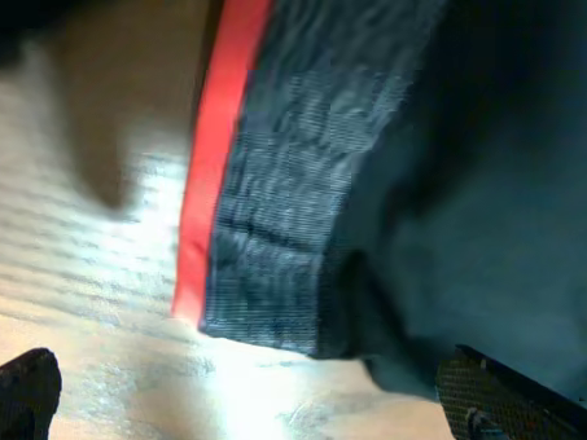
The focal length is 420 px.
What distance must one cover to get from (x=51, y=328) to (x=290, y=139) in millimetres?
106

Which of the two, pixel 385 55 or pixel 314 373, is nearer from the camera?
pixel 385 55

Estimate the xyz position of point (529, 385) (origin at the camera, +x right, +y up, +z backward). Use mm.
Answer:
(40, -28, -75)

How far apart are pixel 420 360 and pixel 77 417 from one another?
5.53 inches

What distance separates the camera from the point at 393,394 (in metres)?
0.18

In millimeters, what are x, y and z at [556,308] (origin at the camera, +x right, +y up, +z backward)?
(100, -34, -171)

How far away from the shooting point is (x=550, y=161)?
5.53 inches

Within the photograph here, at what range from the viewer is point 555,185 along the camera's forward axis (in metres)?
0.14

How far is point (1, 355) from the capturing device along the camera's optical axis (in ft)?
0.47

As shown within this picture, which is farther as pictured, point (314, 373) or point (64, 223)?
point (314, 373)

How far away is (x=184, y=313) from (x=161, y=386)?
38 mm

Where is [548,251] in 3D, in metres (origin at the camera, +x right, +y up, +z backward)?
(0.090, -0.011, -0.158)

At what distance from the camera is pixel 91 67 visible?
104 millimetres

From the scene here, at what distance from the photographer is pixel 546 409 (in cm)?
6.7

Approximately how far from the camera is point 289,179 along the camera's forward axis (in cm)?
12.8

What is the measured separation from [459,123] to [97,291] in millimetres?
126

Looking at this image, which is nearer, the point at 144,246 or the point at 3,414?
the point at 3,414

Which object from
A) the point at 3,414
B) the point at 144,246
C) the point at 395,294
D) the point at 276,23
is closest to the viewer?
the point at 3,414

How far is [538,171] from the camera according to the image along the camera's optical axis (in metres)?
0.14

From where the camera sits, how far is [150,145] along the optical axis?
0.12 meters

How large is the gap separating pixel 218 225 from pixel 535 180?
103mm

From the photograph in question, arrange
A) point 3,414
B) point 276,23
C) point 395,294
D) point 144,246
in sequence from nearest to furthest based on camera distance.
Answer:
point 3,414 → point 276,23 → point 144,246 → point 395,294

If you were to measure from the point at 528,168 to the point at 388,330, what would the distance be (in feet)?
0.24
